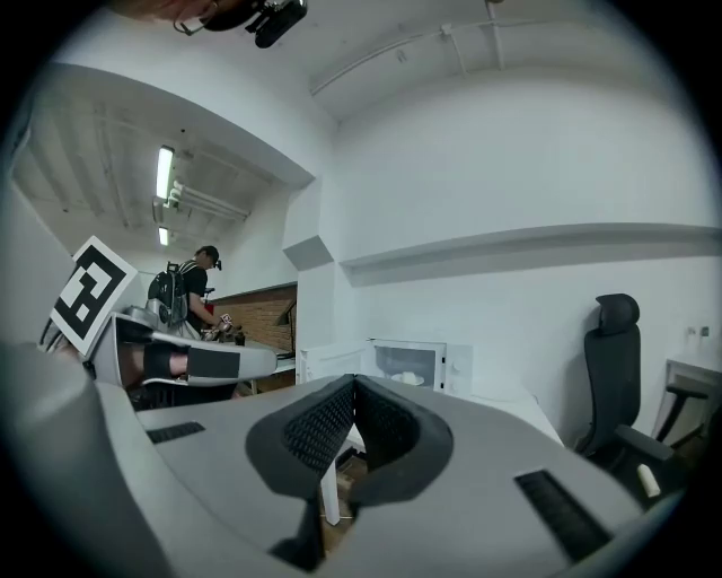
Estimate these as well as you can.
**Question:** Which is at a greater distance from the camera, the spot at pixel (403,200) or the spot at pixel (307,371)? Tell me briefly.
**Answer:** It would be the spot at pixel (403,200).

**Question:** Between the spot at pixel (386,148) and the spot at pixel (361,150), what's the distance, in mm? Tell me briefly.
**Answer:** Approximately 239 millimeters.

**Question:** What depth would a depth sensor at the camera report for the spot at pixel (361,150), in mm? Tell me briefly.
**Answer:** I'd estimate 1161 millimeters.

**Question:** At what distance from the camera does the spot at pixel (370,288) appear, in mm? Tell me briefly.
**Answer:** It's roughly 1147 millimeters from the lens.

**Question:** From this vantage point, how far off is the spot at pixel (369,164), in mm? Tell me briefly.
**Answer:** It's about 1094 millimeters away.

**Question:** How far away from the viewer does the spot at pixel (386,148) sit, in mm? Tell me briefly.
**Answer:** Depth: 1034 millimeters.

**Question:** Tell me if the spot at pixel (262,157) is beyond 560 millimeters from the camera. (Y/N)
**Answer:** Y

